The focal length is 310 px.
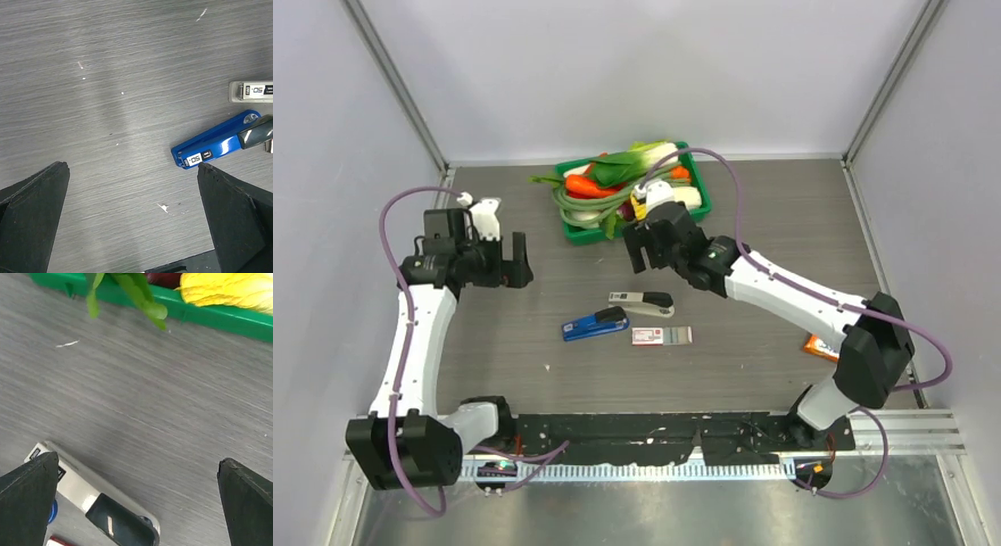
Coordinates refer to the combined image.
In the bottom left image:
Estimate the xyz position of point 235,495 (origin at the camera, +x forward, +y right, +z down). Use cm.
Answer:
(11.9, 3.9, 3.3)

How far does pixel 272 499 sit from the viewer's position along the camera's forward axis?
0.290 ft

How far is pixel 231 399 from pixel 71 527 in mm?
216

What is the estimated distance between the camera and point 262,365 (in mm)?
346

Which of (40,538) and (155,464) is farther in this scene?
(155,464)

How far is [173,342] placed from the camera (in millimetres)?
348

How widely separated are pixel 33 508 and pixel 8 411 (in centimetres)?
23.9

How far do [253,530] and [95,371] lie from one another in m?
0.268

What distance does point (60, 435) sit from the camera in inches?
13.02

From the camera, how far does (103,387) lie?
339 millimetres

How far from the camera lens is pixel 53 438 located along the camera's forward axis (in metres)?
0.330

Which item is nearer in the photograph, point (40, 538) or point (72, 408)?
point (40, 538)

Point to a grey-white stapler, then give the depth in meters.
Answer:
(97, 501), 0.268 meters

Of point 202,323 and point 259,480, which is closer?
point 259,480

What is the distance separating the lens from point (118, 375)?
0.341 m

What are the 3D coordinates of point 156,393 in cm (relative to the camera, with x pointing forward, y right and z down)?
(33.9, 2.2, -1.7)

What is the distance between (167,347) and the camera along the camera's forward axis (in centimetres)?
34.7

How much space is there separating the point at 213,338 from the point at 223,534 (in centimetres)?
21.1
